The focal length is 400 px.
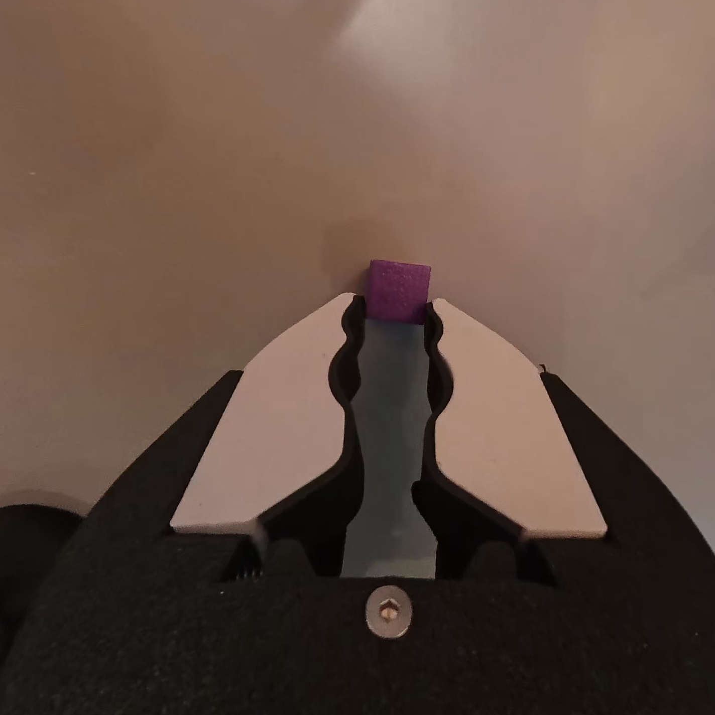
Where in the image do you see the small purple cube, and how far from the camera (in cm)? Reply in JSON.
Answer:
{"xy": [398, 291], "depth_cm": 13.2}

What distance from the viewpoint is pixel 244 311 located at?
158mm

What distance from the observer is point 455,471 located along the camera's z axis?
7.1cm

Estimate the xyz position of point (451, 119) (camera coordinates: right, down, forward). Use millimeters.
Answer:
(36, -89, 142)

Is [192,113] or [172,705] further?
[192,113]

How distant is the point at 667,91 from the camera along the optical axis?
0.447 ft

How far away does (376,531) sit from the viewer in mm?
172

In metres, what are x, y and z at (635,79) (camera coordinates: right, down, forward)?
(0.105, -0.105, 0.136)

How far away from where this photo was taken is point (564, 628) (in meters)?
0.05

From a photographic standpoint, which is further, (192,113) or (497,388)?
(192,113)

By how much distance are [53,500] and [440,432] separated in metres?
0.17

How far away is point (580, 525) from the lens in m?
0.06

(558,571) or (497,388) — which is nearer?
(558,571)

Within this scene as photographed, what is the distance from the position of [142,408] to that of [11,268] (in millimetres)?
68

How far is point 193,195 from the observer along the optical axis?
0.15m

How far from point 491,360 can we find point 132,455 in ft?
0.47

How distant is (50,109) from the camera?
0.15m

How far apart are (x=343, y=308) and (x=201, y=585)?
2.96 inches
